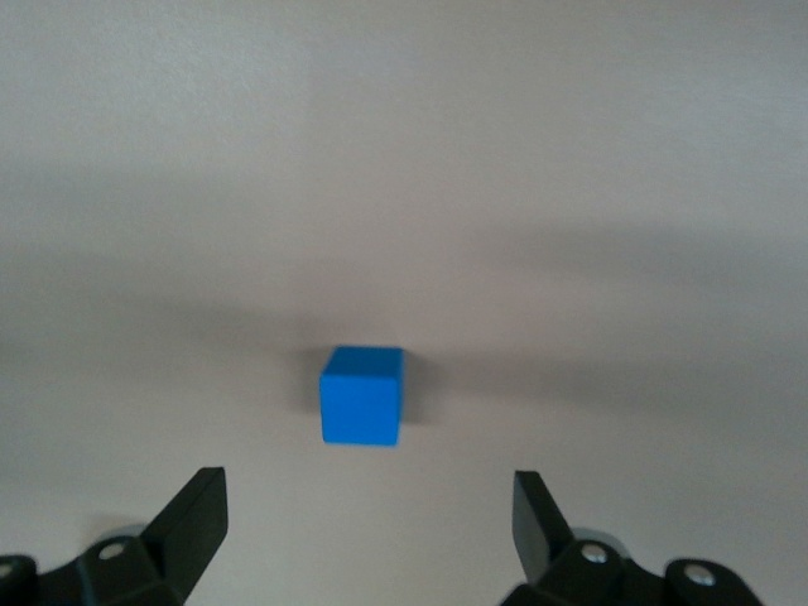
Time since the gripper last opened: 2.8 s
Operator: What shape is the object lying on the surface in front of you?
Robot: It is a cube.
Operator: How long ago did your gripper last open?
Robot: 2.8 s
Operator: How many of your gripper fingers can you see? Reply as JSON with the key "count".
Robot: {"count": 2}
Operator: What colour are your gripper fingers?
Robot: Black
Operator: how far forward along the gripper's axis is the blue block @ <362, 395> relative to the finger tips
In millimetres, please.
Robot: 139 millimeters.
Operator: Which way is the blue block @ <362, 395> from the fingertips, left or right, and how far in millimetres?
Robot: Left 15 millimeters.
